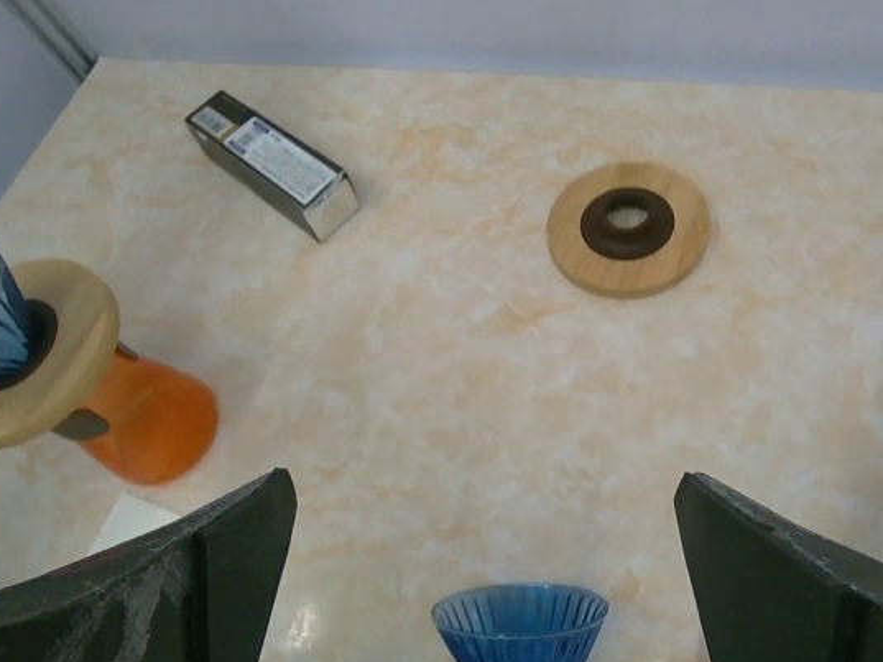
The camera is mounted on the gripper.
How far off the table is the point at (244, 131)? 4.1 cm.
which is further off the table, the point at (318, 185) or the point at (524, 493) The point at (318, 185).
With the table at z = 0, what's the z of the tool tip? 26.4 cm.
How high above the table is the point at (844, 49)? 2.0 cm.
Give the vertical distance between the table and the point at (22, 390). 14.2 cm.
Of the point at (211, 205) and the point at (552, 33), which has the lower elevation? The point at (211, 205).
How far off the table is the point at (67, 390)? 14.0 cm.
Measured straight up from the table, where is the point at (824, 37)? 3.1 cm.
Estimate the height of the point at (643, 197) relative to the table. 1.6 cm.
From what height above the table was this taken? 40.5 cm.
